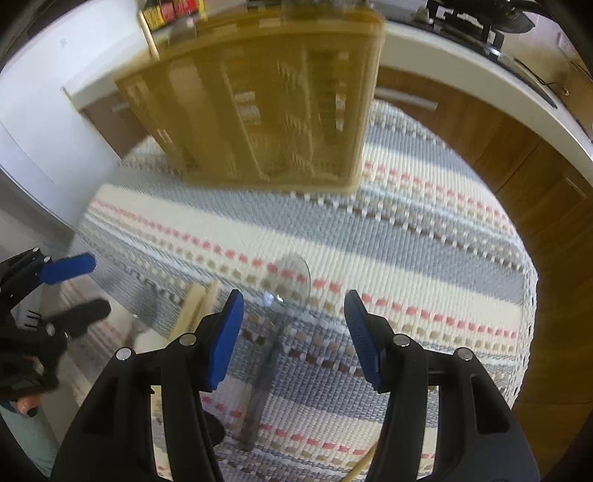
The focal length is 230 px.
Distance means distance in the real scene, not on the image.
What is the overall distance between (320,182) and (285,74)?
104 millimetres

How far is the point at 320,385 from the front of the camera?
5.65 inches

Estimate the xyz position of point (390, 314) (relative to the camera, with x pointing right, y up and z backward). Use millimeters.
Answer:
(72, -56, -157)

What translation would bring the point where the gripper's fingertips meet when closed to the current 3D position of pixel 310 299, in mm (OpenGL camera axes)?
(10, -7, -39)

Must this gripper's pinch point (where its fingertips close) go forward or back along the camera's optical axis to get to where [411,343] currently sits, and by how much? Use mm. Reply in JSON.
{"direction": "back", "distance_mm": 57}

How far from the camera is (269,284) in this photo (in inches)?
6.91

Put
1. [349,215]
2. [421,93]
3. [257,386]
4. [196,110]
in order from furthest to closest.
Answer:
[421,93] > [349,215] > [257,386] > [196,110]

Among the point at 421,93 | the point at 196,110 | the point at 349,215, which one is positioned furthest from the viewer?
the point at 421,93

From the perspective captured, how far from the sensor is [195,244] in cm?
19.5

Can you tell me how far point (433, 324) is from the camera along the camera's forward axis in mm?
149

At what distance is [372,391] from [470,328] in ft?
0.325

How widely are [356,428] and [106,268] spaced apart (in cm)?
29.8

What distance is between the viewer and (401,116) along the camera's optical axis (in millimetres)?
231

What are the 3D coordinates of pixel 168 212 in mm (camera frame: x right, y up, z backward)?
(-134, 31, -213)

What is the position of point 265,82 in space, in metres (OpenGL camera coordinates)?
(-0.017, 0.087, -0.102)

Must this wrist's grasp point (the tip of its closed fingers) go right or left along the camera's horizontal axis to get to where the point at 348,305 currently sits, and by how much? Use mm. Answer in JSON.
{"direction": "right", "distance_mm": 27}

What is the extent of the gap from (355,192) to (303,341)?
0.133 m

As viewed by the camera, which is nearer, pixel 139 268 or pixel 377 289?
pixel 377 289

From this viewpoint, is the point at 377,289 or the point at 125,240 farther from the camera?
the point at 125,240

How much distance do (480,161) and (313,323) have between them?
1.328 feet

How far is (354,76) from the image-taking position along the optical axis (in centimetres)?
9.3

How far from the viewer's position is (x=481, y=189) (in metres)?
0.185

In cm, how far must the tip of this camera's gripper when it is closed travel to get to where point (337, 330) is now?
5.0

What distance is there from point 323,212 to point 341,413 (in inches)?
6.51

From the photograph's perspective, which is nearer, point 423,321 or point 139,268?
point 423,321

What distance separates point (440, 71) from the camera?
6.89 inches

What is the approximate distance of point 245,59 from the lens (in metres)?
0.087
